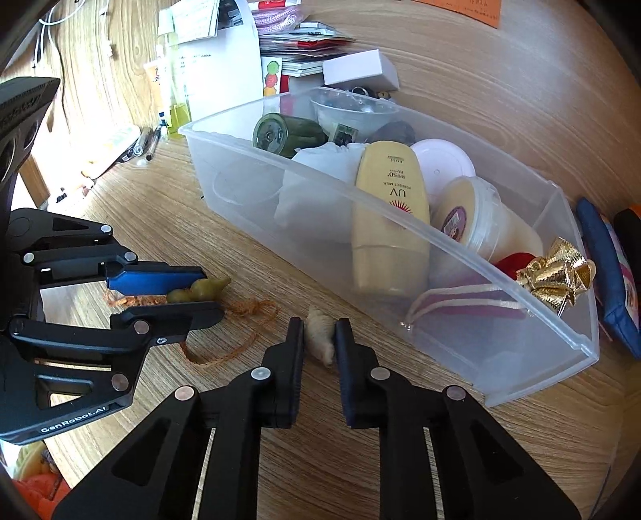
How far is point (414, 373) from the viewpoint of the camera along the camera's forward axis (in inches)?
4.41

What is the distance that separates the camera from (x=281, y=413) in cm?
6.4

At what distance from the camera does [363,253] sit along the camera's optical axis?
10.1 centimetres

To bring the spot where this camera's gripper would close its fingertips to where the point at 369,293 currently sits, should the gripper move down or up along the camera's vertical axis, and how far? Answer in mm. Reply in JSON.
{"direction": "up", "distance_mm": 22}

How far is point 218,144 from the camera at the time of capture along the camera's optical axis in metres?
0.113

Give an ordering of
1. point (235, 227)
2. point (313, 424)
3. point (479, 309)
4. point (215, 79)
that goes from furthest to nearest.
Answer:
point (215, 79)
point (235, 227)
point (313, 424)
point (479, 309)

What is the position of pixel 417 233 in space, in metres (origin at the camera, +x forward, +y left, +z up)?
(0.074, -0.032, 0.010)

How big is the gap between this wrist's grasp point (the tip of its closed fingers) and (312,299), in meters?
0.019

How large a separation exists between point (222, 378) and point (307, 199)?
9.5 cm

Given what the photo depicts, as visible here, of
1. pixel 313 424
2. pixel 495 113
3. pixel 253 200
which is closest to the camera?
pixel 313 424

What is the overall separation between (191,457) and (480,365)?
0.121 m

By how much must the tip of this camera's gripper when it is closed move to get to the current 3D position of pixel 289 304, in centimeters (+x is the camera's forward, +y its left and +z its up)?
(0.7, 1.7, 1.4)

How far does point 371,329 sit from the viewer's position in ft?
0.422

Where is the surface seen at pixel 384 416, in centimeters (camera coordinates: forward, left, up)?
(6.2, -2.0, -4.6)

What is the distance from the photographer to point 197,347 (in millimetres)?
115

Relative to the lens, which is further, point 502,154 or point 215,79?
point 215,79

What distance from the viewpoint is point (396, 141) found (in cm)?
20.2

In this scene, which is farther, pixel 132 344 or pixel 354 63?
pixel 354 63

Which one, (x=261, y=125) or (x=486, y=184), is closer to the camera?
(x=486, y=184)

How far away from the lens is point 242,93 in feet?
0.765

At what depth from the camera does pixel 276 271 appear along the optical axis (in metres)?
0.150

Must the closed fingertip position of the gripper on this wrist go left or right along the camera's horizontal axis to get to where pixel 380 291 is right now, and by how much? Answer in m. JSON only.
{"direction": "right", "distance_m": 0.028}

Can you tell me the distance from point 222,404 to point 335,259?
82mm

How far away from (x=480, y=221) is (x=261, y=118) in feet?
0.578

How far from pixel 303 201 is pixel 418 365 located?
101 mm

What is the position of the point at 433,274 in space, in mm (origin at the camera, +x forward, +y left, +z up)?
(80, -41, -4)

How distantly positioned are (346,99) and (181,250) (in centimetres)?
20.4
